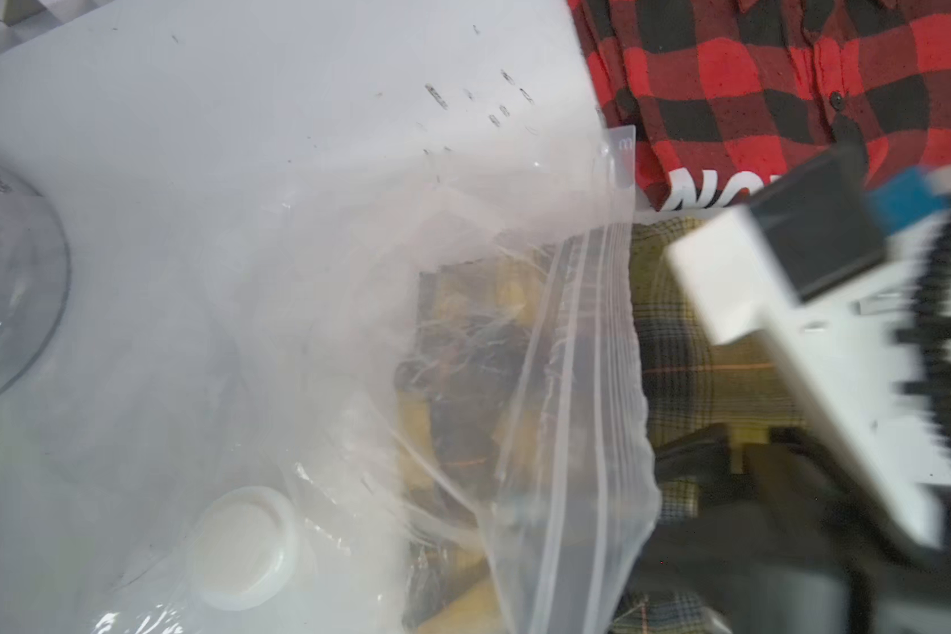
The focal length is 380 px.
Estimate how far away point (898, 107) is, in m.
0.253
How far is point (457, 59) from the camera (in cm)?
26.1
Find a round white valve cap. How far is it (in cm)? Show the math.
Pixel: (240, 547)
Opposite edges: (186, 548), (300, 548)
Size in pixels = 300 - 186 = 114 px
Real size: about 5.6 cm
Distance = focal length * real size / size in pixels = 380 * 5.6 / 114 = 18.7 cm
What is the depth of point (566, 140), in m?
0.261
